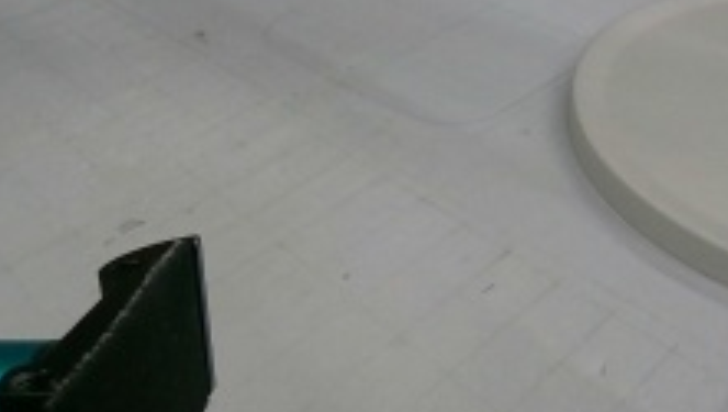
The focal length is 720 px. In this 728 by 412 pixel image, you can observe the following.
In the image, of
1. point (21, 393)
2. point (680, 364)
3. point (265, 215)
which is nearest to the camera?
point (21, 393)

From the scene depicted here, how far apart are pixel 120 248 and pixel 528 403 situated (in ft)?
0.479

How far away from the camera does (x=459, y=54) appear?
326 mm

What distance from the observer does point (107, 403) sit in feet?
0.240

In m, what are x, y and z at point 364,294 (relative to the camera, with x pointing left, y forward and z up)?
(0.000, 0.217, -0.027)

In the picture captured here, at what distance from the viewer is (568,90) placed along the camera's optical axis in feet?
0.967

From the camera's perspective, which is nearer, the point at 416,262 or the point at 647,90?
the point at 416,262

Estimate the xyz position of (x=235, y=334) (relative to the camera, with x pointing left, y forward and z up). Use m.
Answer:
(0.037, 0.211, -0.038)

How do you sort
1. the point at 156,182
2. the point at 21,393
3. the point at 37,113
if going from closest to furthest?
the point at 21,393 → the point at 156,182 → the point at 37,113

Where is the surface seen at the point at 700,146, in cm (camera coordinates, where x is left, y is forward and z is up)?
(-11.4, 23.8, 2.0)

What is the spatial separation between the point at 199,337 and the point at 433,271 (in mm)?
128

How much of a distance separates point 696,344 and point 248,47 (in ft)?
0.809

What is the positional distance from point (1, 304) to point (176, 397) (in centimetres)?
16.7

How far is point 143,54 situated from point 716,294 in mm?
280

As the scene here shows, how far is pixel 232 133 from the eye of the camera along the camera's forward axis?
296 millimetres

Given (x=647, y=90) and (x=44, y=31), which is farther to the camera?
(x=44, y=31)

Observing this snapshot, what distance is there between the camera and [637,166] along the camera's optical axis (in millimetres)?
233

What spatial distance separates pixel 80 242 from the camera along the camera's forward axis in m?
0.251

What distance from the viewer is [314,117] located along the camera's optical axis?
0.298 m

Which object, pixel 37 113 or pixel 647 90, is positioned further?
pixel 37 113

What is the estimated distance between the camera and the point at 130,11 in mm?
400

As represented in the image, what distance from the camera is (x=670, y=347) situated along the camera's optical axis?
0.189m
